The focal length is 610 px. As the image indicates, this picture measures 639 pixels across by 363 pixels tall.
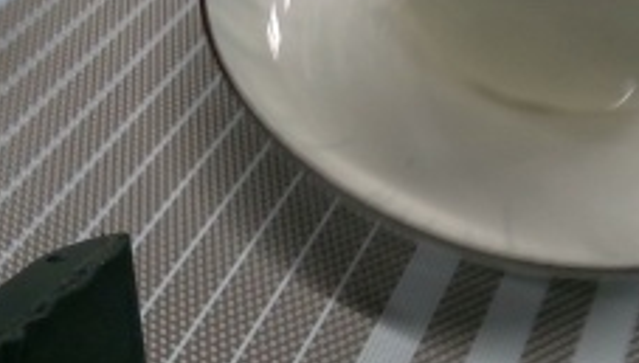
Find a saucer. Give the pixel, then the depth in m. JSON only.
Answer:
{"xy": [572, 181], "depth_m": 0.155}

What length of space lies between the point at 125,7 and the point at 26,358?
0.524 feet

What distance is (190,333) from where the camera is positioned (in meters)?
0.144

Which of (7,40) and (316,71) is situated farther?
(7,40)

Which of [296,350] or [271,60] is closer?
[296,350]

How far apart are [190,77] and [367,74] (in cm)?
5.3

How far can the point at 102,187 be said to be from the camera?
167 mm

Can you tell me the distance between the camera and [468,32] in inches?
5.76

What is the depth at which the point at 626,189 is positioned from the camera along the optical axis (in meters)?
0.153

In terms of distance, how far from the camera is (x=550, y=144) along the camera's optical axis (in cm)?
16.1

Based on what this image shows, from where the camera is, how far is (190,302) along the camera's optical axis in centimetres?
14.8

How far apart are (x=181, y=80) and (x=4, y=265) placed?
69mm

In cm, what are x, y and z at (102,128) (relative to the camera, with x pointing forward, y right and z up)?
(17.8, -6.0, 1.5)

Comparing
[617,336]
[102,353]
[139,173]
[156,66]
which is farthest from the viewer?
[156,66]

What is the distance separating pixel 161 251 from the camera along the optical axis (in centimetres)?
15.6

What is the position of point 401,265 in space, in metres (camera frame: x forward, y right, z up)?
(0.152, 0.021, -0.021)

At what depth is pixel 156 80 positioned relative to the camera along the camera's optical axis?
0.612ft
